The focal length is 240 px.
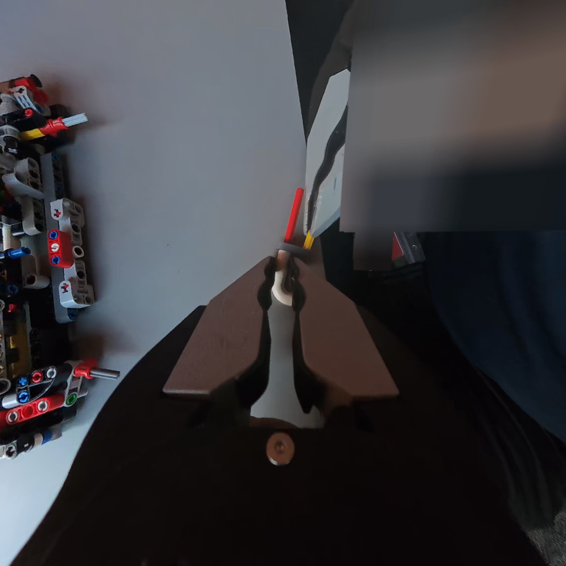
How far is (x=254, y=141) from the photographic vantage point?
0.169 metres

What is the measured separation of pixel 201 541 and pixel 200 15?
0.298m

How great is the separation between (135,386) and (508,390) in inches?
10.11

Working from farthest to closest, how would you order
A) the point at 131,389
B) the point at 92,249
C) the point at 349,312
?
1. the point at 92,249
2. the point at 349,312
3. the point at 131,389

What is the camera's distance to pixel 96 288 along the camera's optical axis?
159 millimetres

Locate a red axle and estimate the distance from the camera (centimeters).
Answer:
(294, 214), 15.2 centimeters

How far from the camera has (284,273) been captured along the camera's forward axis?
0.469 ft

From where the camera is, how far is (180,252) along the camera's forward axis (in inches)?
6.28

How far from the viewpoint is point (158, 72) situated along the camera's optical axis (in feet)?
0.596

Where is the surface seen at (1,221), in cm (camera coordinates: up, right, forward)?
(3.8, -17.5, 14.8)

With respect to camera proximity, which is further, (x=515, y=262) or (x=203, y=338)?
(x=515, y=262)

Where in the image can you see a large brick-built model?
(46, 245)

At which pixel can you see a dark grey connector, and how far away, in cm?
(294, 246), 14.3 cm

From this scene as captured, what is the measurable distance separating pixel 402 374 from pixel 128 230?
7.13 inches

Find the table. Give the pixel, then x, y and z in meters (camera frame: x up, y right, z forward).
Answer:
(183, 122), at (0.117, -0.073, 0.174)

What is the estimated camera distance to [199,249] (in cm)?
15.9

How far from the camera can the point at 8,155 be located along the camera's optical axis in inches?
5.92

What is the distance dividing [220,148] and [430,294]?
0.707 ft

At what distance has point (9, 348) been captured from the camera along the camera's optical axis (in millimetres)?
129

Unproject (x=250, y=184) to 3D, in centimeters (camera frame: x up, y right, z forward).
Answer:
(6.8, -2.2, 16.4)

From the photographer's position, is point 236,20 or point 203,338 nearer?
point 203,338
